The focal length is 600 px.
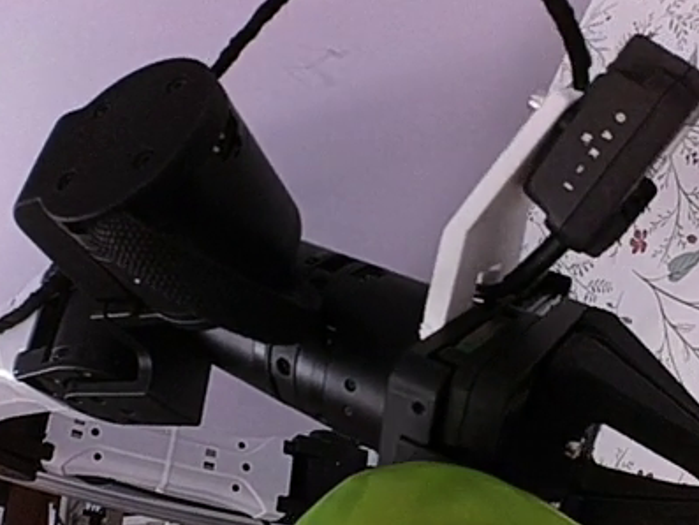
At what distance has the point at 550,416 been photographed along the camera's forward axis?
142 millimetres

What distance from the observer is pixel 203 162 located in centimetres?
14.1

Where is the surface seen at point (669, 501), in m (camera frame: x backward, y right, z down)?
(-0.142, 0.089, 0.067)

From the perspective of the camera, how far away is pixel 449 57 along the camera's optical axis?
588mm

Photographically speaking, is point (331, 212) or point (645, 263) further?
point (331, 212)

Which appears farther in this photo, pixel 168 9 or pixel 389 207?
pixel 389 207

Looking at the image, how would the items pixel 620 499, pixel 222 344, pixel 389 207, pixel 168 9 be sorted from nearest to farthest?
1. pixel 620 499
2. pixel 222 344
3. pixel 168 9
4. pixel 389 207

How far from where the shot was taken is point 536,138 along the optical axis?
0.444ft

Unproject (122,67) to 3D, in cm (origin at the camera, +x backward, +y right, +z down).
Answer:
(-55.1, -22.8, -19.3)

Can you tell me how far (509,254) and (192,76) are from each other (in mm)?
99

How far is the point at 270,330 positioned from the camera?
18.0cm

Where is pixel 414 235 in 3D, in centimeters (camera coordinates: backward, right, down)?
(-65.5, 7.1, -3.0)

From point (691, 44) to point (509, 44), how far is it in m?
0.243

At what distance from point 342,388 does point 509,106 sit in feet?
1.687

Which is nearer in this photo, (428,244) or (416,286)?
(416,286)

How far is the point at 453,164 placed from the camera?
631 mm

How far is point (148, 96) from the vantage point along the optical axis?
0.515 feet

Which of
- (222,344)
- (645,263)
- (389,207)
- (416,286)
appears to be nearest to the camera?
(416,286)

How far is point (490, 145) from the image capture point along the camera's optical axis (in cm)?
62.8

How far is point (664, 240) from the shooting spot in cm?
34.5

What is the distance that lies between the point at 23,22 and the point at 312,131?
0.324 metres

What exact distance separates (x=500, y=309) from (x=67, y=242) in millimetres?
123

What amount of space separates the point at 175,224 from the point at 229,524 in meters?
0.403
